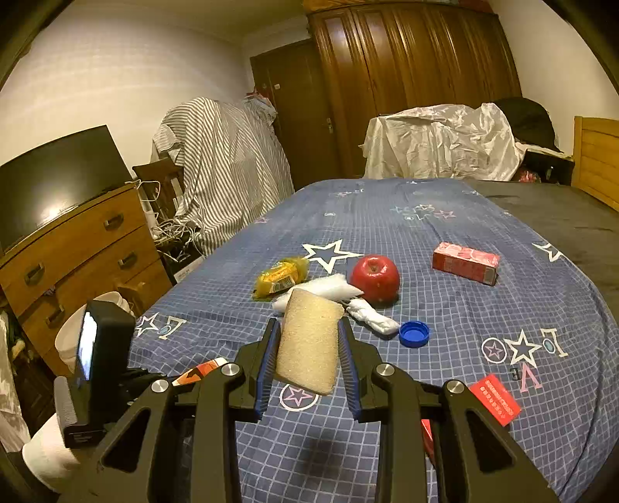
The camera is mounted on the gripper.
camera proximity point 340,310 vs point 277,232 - point 340,310
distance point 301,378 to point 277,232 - 22.8 inches
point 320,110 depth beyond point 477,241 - 66.5 inches
